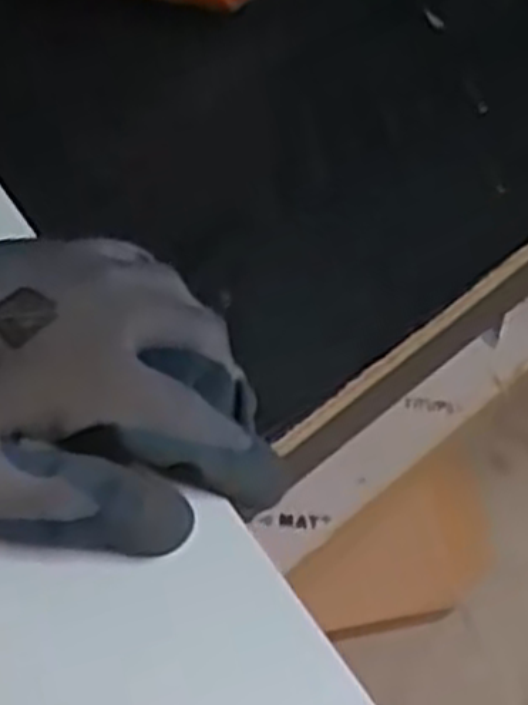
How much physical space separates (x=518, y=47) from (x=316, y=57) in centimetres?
8.9

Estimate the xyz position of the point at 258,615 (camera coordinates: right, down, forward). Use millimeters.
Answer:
(-2, 80, 335)

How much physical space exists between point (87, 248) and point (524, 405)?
92.6 cm

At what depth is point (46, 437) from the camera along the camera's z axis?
316mm

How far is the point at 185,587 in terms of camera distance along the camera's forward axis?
33.6 cm

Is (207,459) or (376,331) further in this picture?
(376,331)

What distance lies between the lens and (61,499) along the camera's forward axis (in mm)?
315

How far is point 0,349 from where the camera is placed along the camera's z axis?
30.8 cm

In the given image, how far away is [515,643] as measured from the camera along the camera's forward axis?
1141 mm

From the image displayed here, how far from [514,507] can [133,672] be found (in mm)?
895

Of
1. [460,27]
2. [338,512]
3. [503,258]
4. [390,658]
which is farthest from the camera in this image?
[390,658]

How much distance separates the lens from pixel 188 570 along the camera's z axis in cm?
33.5

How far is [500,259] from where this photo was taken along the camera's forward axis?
416mm

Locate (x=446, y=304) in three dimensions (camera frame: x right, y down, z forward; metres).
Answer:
(0.067, -0.018, 0.407)

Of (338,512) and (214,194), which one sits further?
(338,512)

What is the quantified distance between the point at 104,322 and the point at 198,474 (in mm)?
54

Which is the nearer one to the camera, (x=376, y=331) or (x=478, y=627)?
(x=376, y=331)

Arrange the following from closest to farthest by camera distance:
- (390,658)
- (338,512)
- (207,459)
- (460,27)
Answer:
(207,459)
(460,27)
(338,512)
(390,658)

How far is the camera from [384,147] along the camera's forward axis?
1.445 feet

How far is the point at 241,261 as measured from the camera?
42.4cm

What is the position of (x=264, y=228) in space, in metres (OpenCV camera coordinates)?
(0.000, -0.048, 0.429)

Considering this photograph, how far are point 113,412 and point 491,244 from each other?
17.2 cm

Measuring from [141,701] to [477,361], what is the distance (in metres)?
0.603
